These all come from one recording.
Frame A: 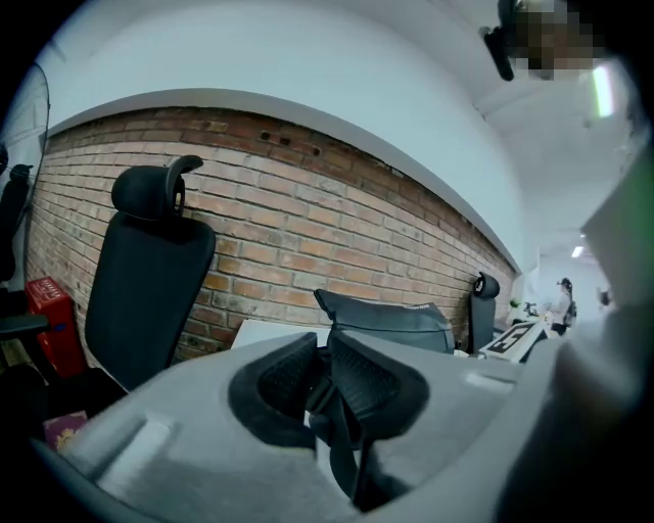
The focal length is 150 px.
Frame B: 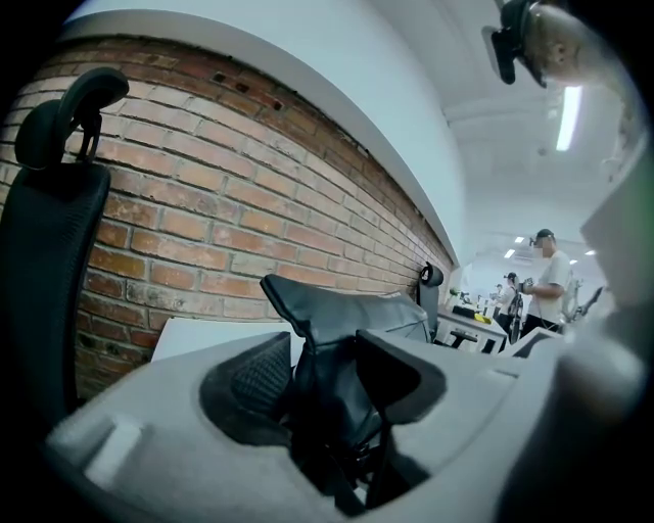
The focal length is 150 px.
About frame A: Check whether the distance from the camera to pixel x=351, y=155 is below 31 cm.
No.

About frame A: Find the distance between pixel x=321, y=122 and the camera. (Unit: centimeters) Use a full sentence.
In camera coordinates, pixel x=321, y=122 has a depth of 40.1 cm.

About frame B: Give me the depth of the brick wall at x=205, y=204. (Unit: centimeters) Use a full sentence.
Along the camera's viewing axis, the brick wall at x=205, y=204 is 28.7 cm out.

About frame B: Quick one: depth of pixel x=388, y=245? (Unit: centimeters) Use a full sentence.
Looking through the camera, pixel x=388, y=245 is about 76.0 cm away.

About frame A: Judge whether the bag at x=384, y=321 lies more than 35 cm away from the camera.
No.

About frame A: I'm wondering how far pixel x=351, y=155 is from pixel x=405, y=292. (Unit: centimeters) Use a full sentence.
Going straight from pixel x=405, y=292 to pixel x=351, y=155 covers 62.7 cm.

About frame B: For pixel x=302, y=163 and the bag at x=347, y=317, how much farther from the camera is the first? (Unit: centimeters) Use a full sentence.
How much farther pixel x=302, y=163 is than the bag at x=347, y=317 from the camera: 30.3 cm.

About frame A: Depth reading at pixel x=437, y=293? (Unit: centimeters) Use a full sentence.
Pixel x=437, y=293 sits 72.7 cm from the camera.

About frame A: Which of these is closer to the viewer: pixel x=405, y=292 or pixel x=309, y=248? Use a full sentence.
In the depth comparison of pixel x=405, y=292 and pixel x=309, y=248, the closer one is pixel x=309, y=248.

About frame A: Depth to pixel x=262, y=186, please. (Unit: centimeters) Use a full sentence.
In camera coordinates, pixel x=262, y=186 has a depth of 45.1 cm.

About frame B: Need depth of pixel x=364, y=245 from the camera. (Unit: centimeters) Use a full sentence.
The z-distance from the camera to pixel x=364, y=245 is 63.8 cm.

